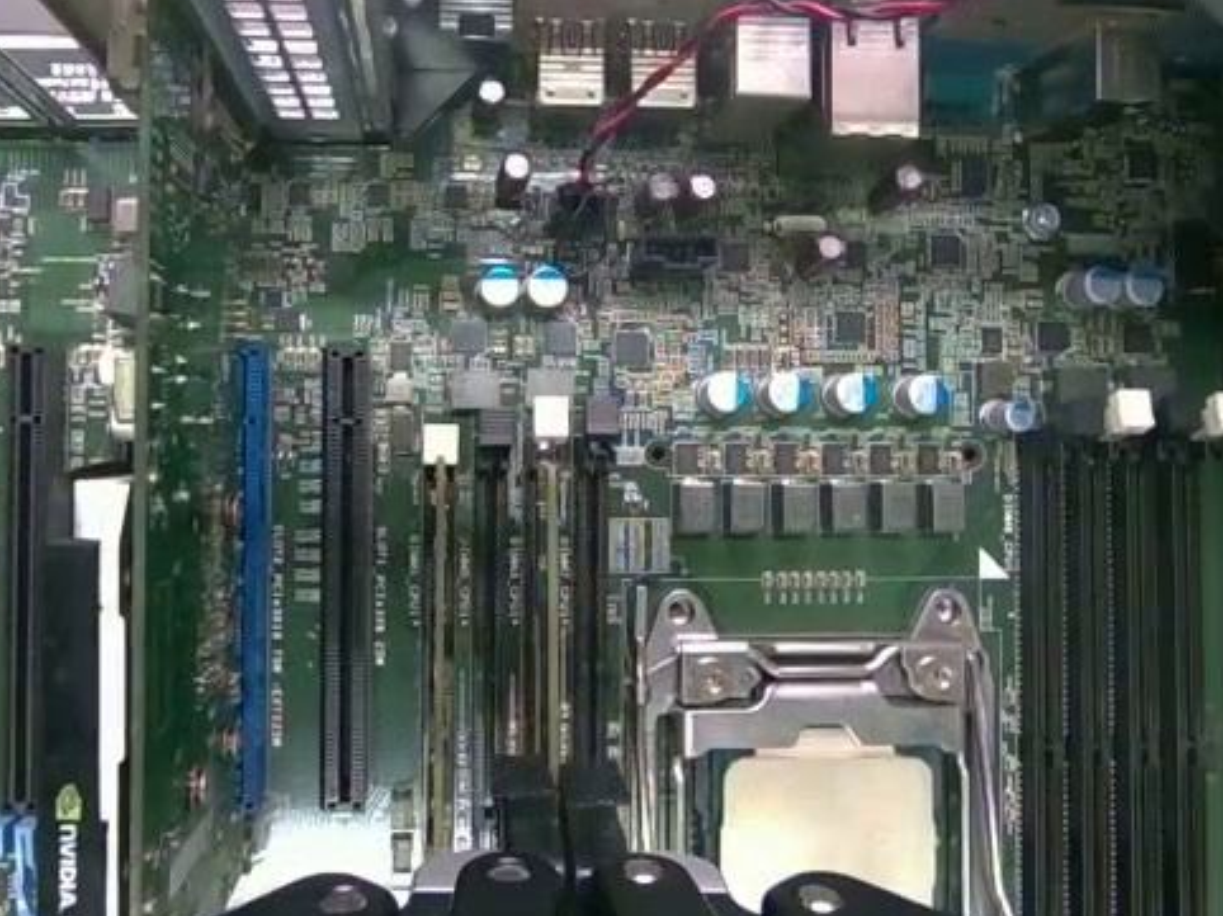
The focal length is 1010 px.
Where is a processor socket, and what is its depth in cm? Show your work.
Pixel: (823, 810)
Endpoints: (635, 762), (998, 762)
Size in the image = 998 − 635 = 363 px
Actual size ≈ 7.4 cm
Distance from the camera = focal length × actual size / size in the image = 1010 × 7.4 / 363 = 20.6 cm
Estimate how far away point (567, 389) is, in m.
0.200
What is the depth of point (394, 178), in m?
0.206
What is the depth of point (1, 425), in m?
0.200
